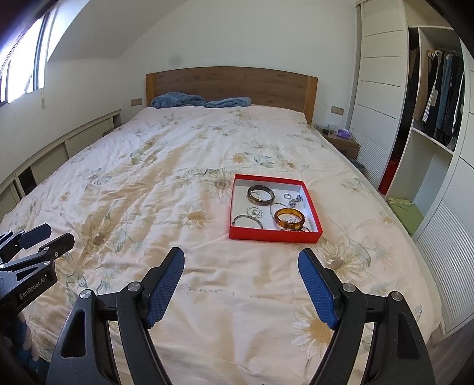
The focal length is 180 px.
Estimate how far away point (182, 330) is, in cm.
22.0
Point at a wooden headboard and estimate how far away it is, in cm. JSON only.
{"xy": [231, 83], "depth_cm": 159.5}
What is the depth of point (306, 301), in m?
0.269
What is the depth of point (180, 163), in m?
0.656
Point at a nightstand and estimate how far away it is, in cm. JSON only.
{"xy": [342, 142], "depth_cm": 156.9}
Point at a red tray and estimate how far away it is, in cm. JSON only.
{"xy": [274, 236], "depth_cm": 37.5}
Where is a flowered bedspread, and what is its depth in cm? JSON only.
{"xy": [166, 166], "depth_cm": 61.0}
